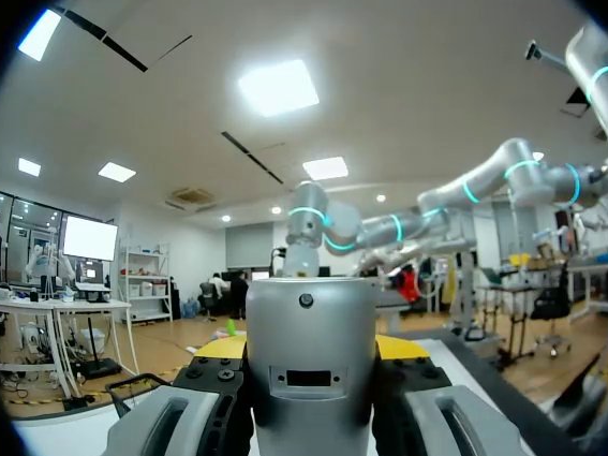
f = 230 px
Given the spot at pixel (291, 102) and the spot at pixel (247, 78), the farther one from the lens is the spot at pixel (291, 102).
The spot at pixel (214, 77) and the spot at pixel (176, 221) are 4.31 m apart.
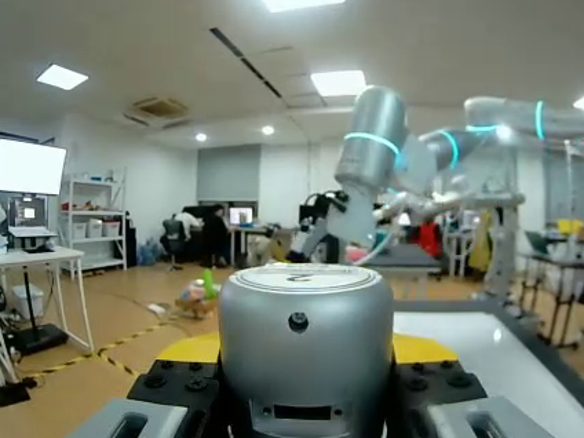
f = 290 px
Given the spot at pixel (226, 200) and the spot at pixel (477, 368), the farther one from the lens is the spot at pixel (226, 200).
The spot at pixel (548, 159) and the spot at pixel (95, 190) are 8.16 m apart.
